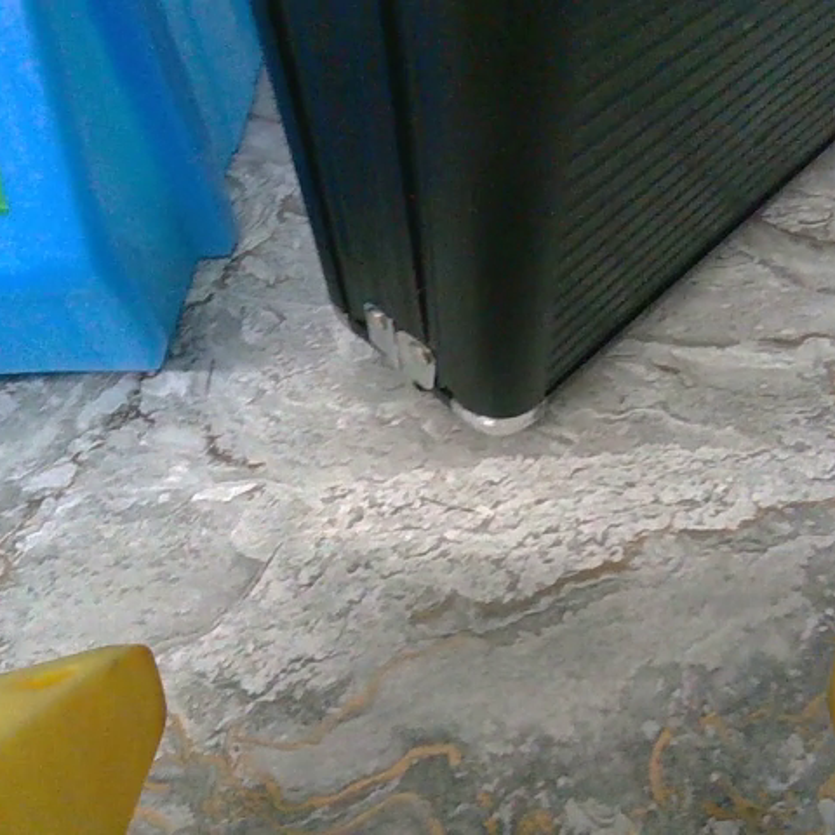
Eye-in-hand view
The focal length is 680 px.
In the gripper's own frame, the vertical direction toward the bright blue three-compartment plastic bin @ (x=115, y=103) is up.
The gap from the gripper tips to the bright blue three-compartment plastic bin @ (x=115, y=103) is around 0.14 metres.
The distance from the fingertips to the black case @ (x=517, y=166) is 0.07 metres.
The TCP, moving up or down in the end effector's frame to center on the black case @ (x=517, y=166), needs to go 0.06 metres up.
